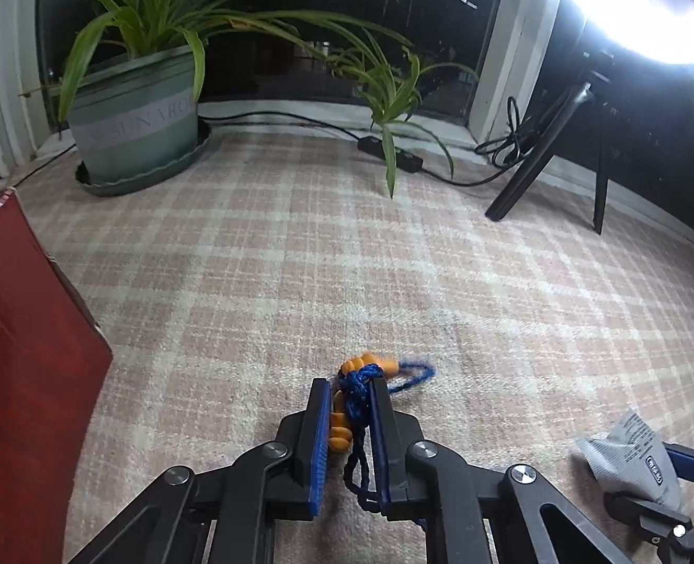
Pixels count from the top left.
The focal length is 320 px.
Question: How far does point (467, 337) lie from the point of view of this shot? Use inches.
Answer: 6.3 in

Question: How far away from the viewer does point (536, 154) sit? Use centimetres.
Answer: 22.4 cm

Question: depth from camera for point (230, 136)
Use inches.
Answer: 13.0 in

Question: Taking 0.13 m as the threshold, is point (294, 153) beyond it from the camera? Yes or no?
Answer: Yes

